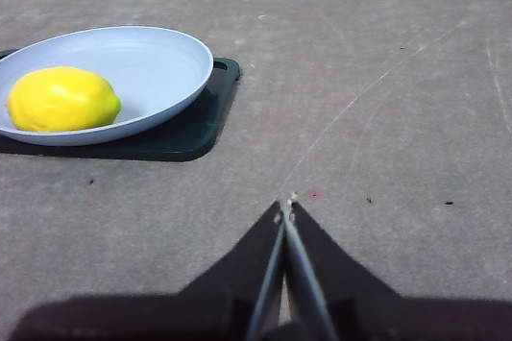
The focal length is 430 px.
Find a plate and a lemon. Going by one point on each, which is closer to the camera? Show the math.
Plate: pixel (157, 68), depth ≈ 42.5 cm
Lemon: pixel (52, 99), depth ≈ 30.0 cm
Depths: 30.0 < 42.5
Answer: lemon
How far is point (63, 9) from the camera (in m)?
0.600
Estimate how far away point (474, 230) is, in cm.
27.2
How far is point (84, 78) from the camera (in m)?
0.313
